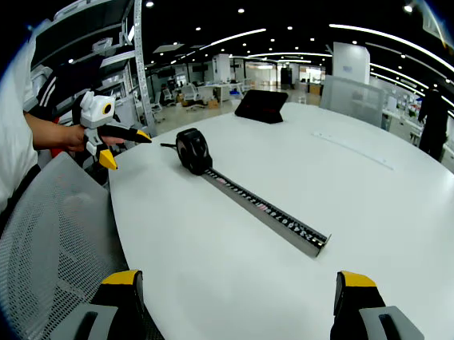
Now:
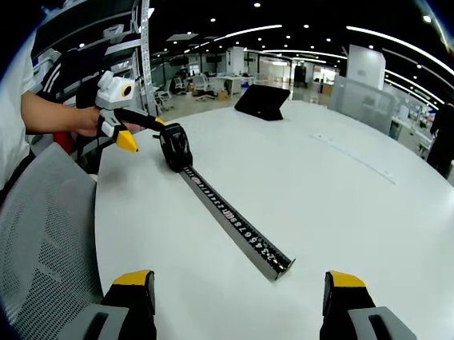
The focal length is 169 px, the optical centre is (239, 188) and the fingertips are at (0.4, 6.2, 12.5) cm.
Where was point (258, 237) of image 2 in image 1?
[294, 222]
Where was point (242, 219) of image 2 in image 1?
[276, 209]
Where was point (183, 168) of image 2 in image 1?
[204, 170]
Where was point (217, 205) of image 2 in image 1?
[250, 200]
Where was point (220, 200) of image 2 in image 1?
[250, 196]
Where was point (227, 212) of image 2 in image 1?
[260, 205]
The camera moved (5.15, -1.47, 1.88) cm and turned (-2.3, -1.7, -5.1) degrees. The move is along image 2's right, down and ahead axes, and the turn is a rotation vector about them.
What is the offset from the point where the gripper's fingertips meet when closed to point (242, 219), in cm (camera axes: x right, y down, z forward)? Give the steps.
Same point in image 1: (276, 209)
Lens distortion: small
Corrected for the turn = (276, 209) rotated by (2.3, 1.7, 5.1) degrees = (279, 206)
Parallax in x = 279 - 242 = 37 px
Pixels from centre = 279 - 239 = 40 px
Depth = (focal length * move right - pixels from centre * move ahead) / parallax = (169 * 5.15 - 40 * 1.88) / 37 = (870.35 - 75.2) / 37 = 795.15 / 37 = 21.5 cm
Right of the camera = (x - centre x) * depth / focal length = (242 - 239) * 21.5 / 169 = 0.4 cm
Down from the camera = (y - centre y) * depth / focal length = (219 - 188) * 21.5 / 169 = 3.9 cm
From the fingertips = (right, down, depth) - fingertips = (0.4, 3.9, 21.5) - (0.4, 6.2, 12.5) = (0.0, -2.3, 9.0) cm
Would closing now pinch that exact spot? no
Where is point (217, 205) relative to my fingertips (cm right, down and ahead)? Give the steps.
Same point in image 1: (250, 200)
Lens distortion: small
Corrected for the turn = (250, 200) rotated by (2.3, 1.7, 5.1) degrees = (254, 194)
Parallax in x = 254 - 217 = 37 px
Pixels from centre = 254 - 239 = 15 px
Depth = (focal length * move right - pixels from centre * move ahead) / parallax = (169 * 5.15 - 15 * 1.88) / 37 = (870.35 - 28.2) / 37 = 842.15 / 37 = 22.8 cm
Right of the camera = (x - centre x) * depth / focal length = (217 - 239) * 22.8 / 169 = -3.0 cm
Down from the camera = (y - centre y) * depth / focal length = (205 - 188) * 22.8 / 169 = 2.3 cm
From the fingertips = (right, down, depth) - fingertips = (-3.0, 2.3, 22.8) - (0.4, 6.2, 12.5) = (-3.4, -3.9, 10.3) cm
Would closing now pinch that exact spot? no
